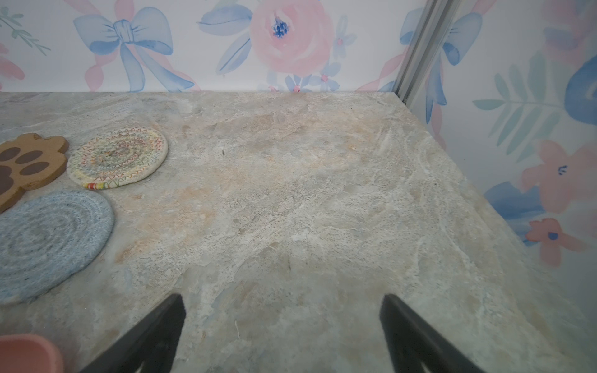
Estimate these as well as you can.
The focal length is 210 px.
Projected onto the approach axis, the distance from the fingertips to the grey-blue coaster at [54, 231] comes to 0.092m.
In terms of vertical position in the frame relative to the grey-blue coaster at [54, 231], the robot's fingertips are further down.
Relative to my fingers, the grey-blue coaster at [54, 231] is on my left.
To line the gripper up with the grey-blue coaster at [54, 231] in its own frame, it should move 0.203m to the left and 0.031m down.
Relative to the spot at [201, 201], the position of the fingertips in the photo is lower.
